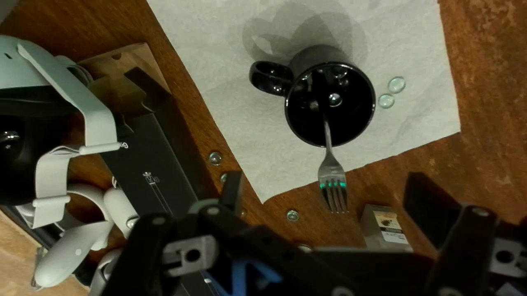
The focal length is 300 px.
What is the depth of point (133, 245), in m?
0.094
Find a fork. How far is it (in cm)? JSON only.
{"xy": [332, 174], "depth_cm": 27.2}
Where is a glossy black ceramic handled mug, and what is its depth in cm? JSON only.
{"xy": [322, 85], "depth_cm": 31.3}
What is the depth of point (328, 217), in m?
0.451
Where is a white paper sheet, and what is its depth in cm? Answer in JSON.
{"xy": [229, 33], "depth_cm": 33.7}
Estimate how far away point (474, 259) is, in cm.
8.4
